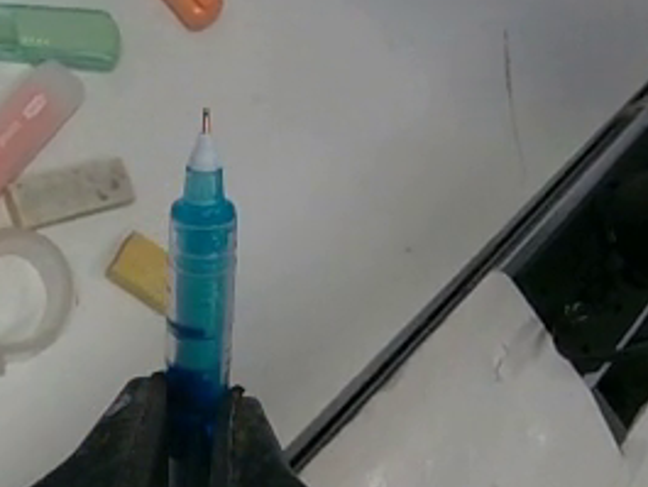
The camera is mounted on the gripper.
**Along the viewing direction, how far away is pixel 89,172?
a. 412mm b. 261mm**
a

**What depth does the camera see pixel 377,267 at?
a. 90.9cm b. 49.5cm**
b

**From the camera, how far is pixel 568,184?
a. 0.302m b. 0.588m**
b

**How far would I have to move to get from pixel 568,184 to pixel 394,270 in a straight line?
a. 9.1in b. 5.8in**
b

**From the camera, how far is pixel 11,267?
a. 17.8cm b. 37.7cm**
b

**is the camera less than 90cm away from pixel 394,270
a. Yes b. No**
a

